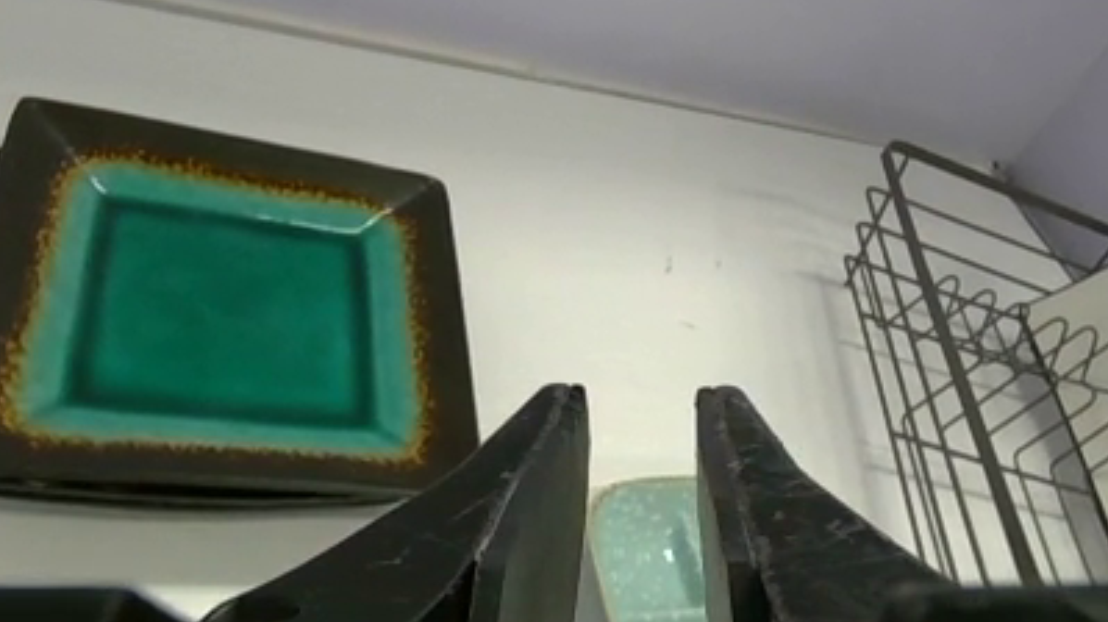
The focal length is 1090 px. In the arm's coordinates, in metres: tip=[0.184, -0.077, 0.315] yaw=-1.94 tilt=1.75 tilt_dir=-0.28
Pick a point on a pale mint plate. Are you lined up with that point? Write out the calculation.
Pale mint plate: pixel (645, 520)
Going straight down, the gripper lands: below the image
Error right in the image ≈ 0.128 m
Error up in the image ≈ 0.232 m
Image right, in the arm's axes = (cos(yaw), sin(yaw)) = (cos(-1.94), sin(-1.94)) = (-0.361, -0.933)
Image up, in the arm's axes = (-sin(yaw), cos(yaw)) = (0.933, -0.361)
Move = error right · image right + error up · image up = 0.128 · (-0.361, -0.933) + 0.232 · (0.933, -0.361) = (0.170, -0.203) m
New position = tip + move = (0.184, -0.077) + (0.170, -0.203) = (0.354, -0.280) m
Length of the move = √(0.170² + (-0.203)²) = 0.265 m
Lined up (within 0.02 m)? 0.265 ≥ 0.02, so no
